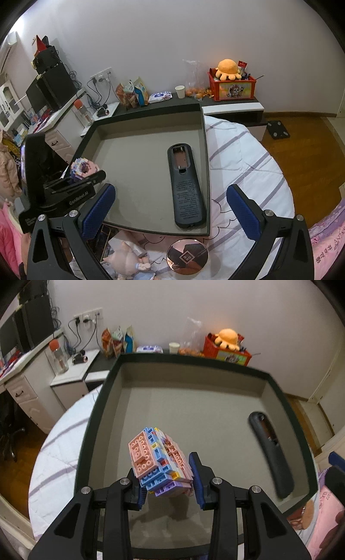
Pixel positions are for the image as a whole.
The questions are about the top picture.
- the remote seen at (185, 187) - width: 4.3 cm.
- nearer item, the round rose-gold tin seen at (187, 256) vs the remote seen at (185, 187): The round rose-gold tin.
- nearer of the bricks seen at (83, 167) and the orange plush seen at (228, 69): The bricks.
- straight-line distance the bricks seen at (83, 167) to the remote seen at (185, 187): 18.2 cm.
